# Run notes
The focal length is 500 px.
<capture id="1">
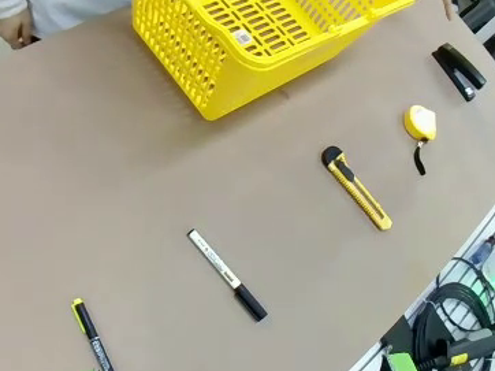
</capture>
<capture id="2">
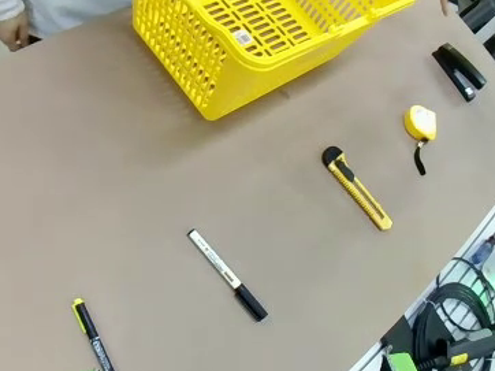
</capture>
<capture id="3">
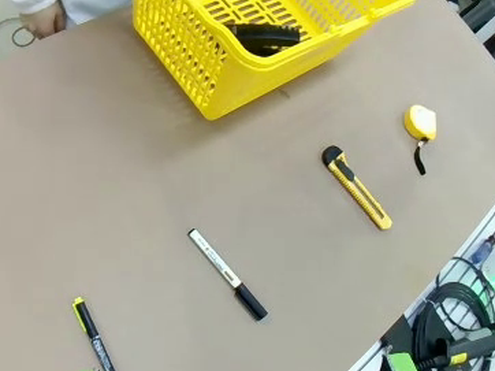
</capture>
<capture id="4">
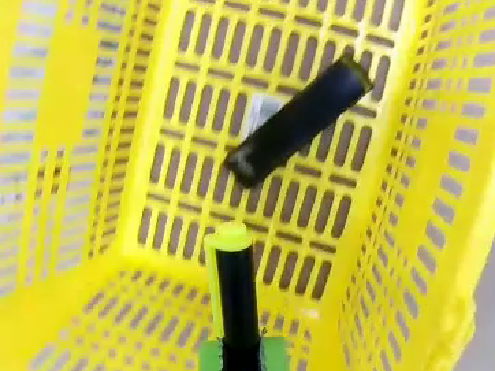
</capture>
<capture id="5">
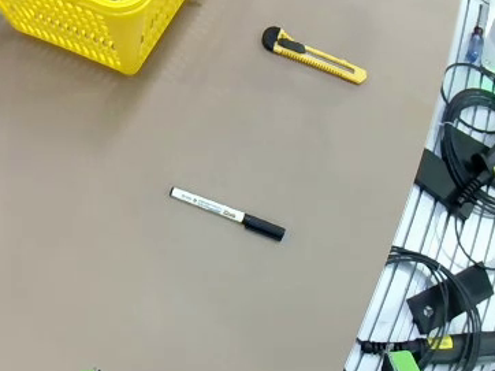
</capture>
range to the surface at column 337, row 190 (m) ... 0.59
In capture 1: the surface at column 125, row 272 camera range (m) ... 0.55
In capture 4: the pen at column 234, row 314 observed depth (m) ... 0.13
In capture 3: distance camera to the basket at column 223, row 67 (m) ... 0.53
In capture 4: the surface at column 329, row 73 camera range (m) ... 0.31
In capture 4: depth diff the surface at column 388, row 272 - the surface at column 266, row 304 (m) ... -0.11
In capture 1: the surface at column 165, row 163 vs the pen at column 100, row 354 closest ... pen at column 100, row 354
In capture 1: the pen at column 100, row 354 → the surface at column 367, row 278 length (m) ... 0.37
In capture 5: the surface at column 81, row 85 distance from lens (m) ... 0.58
